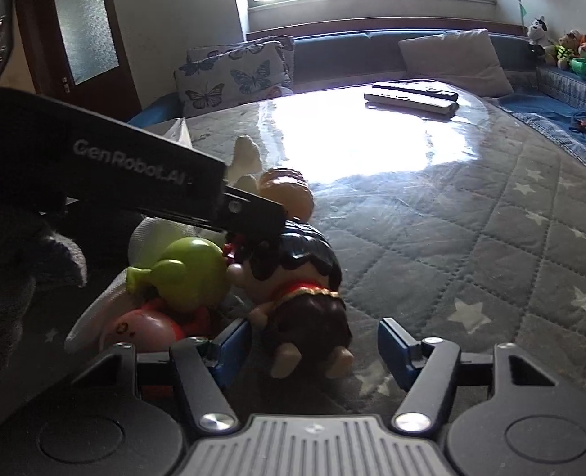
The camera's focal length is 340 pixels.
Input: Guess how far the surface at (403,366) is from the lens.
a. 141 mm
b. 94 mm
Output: b.
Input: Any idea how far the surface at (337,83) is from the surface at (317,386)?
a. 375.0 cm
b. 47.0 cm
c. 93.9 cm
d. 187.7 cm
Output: d.
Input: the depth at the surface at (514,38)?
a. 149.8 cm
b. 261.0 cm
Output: a.
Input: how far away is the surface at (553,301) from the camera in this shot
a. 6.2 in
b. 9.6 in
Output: a.
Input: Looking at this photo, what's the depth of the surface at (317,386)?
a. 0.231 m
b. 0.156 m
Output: b.
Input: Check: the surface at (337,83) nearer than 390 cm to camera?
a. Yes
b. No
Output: a.
